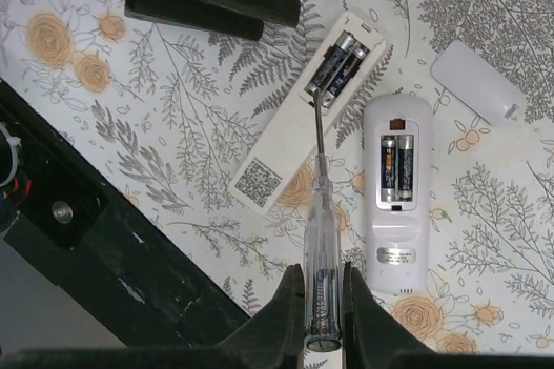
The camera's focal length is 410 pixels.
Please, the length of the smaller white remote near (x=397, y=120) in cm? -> 14.0
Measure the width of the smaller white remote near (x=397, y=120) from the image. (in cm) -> 4.2
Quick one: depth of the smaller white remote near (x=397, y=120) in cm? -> 26.8
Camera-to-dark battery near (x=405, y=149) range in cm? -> 27.2
